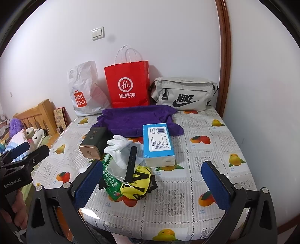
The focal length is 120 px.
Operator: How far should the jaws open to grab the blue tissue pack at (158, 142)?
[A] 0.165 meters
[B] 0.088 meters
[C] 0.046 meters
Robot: B
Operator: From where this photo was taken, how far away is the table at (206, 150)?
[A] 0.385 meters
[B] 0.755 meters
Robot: A
